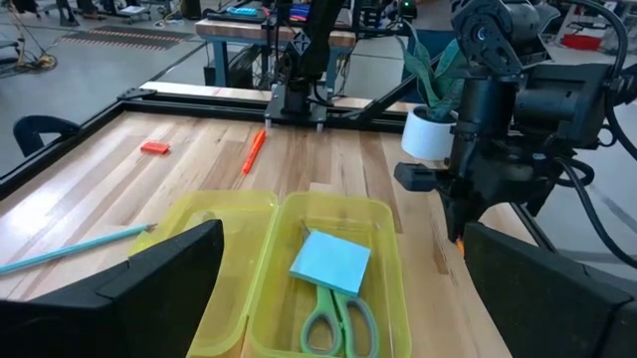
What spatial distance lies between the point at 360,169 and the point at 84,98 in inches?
121.35

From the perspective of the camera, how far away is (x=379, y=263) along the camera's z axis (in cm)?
38.6

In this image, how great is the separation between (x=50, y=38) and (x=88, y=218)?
196.35 inches

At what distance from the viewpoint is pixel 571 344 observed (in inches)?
2.67

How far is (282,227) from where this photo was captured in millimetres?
412

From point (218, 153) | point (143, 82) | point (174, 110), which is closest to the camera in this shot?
point (218, 153)

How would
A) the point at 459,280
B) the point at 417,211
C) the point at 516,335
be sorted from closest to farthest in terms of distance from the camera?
the point at 516,335
the point at 459,280
the point at 417,211

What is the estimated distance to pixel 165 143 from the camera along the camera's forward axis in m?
0.58

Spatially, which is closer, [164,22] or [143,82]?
[143,82]

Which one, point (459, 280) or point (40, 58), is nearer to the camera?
point (459, 280)

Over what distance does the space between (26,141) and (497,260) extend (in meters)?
0.72

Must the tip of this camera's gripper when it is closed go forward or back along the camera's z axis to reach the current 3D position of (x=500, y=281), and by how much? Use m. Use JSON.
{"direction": "back", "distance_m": 0.021}

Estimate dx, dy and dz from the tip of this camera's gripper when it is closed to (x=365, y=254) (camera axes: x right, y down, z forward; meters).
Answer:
(0.042, 0.065, 0.266)

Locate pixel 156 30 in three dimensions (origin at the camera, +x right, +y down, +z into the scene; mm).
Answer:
(-2498, -2314, 4871)

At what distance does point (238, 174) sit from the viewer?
1.701 feet

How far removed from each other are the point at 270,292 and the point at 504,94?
0.32m

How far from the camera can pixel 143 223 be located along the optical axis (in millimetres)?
411

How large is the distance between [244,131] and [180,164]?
156mm

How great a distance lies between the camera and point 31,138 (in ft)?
1.77

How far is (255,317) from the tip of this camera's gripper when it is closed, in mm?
226

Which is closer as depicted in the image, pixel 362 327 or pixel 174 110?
pixel 362 327

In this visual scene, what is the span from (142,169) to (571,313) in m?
0.56

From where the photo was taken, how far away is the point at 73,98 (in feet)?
8.86

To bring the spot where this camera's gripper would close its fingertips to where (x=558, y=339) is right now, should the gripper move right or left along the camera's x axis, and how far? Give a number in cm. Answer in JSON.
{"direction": "right", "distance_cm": 4.3}

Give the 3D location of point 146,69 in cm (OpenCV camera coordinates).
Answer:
(-187.0, -121.5, 344.1)

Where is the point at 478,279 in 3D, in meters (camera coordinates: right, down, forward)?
(0.048, 0.030, 0.098)

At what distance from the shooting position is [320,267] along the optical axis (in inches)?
13.91
